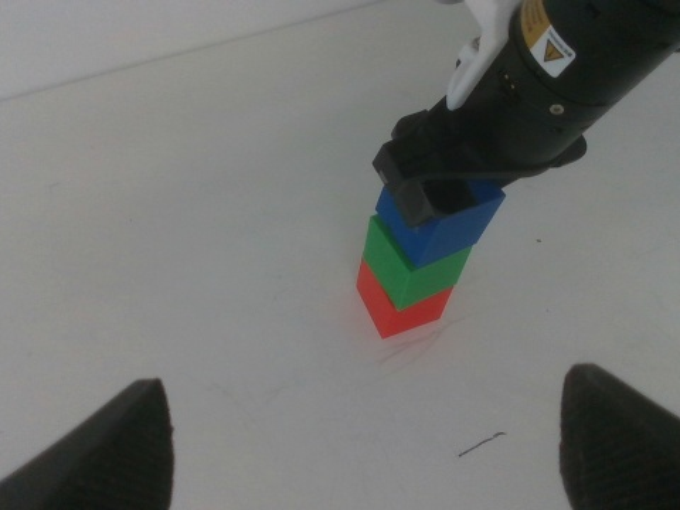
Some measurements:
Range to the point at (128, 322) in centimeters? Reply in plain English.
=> Looks like 49.3cm.
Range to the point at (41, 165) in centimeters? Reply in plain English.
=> Looks like 57.6cm.
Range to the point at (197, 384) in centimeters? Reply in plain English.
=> Looks like 46.6cm.
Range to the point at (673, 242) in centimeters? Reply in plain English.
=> Looks like 55.0cm.
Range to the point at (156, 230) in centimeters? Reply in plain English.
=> Looks like 54.2cm.
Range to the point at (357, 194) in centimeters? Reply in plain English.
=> Looks like 57.1cm.
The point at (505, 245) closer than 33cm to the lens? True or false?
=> false
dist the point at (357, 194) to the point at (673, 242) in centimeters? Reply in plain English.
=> Looks like 27.7cm.
